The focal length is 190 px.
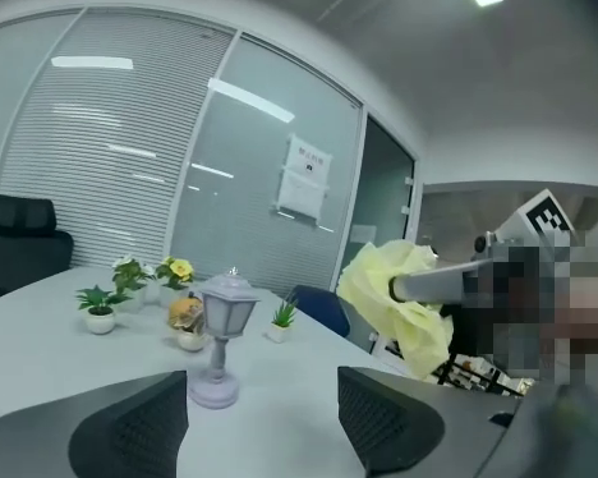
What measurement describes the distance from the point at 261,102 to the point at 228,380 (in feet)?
4.46

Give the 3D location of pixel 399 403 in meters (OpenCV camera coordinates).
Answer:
(0.035, 0.050, 0.046)

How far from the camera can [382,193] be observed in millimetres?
2154

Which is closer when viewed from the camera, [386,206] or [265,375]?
[265,375]

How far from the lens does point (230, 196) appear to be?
1.00 meters

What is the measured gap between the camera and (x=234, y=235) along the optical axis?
102.0cm

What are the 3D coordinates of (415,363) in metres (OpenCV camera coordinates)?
(0.101, 0.097, 0.130)

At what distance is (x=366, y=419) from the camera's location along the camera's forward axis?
55 mm

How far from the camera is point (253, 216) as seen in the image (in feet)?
3.53

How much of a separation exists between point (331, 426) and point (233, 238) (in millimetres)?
955

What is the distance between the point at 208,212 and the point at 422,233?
255.6 centimetres

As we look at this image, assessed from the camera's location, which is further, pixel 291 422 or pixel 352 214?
pixel 352 214

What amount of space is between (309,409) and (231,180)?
1.04 meters

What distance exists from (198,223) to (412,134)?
7.765ft

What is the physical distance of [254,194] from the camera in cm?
107.8

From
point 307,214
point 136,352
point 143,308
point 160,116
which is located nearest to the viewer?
point 136,352

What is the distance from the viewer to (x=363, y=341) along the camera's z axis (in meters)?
1.76

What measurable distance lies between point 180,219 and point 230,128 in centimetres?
57.4

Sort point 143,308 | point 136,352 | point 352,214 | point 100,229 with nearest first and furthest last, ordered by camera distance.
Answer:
point 136,352 < point 143,308 < point 100,229 < point 352,214

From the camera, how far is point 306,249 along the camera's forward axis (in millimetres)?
1279

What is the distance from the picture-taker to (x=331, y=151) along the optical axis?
1.38 meters

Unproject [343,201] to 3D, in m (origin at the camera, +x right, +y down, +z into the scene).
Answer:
(0.325, -0.280, 1.446)
